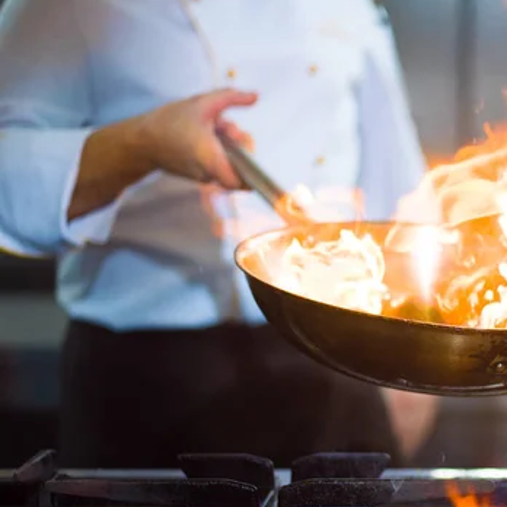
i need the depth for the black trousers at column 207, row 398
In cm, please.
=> 148.2 cm
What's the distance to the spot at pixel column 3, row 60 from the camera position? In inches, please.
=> 55.8 in
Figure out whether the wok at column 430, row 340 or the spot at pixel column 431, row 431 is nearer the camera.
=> The wok at column 430, row 340
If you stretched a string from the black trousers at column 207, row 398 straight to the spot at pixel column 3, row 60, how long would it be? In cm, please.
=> 36.7 cm
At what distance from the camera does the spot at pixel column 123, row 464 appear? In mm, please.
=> 1484 mm
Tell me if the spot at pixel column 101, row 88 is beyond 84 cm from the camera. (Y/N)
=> Y
